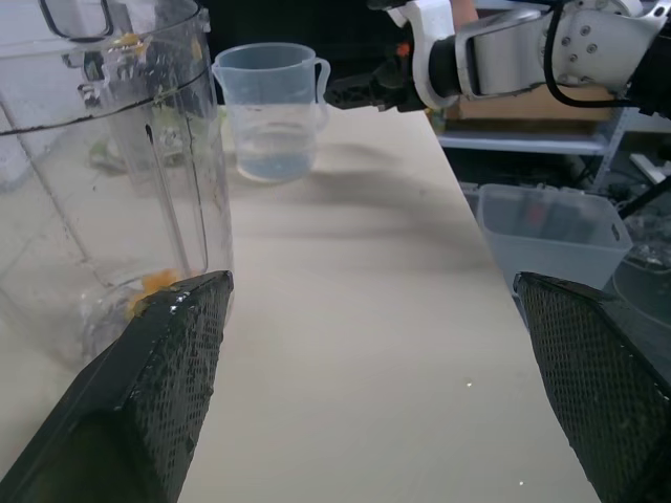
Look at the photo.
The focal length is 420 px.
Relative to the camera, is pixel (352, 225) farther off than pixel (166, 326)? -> Yes.
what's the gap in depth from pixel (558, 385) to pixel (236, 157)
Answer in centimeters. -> 36.9
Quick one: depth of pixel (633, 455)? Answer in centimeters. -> 6.1
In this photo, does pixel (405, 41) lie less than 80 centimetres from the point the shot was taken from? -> Yes.
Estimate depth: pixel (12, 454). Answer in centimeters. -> 19.9
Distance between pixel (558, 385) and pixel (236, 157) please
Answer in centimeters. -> 42.1
